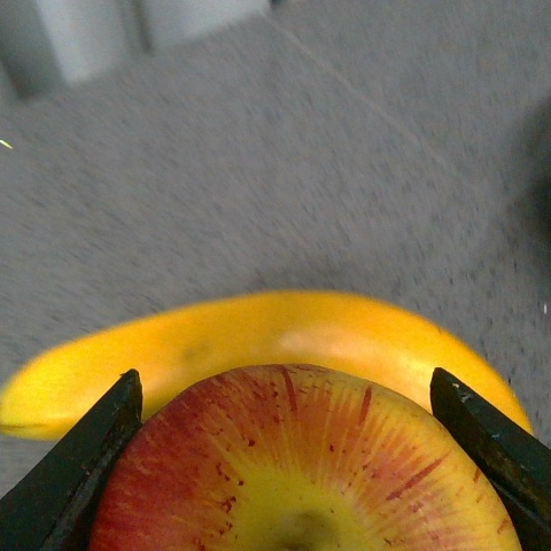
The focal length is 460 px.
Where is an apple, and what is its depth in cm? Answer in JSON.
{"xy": [270, 458], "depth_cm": 6.6}
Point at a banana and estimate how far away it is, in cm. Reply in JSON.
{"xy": [358, 335], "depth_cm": 14.1}
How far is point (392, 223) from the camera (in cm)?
20.9
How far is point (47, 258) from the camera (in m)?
0.203
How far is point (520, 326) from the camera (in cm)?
18.2
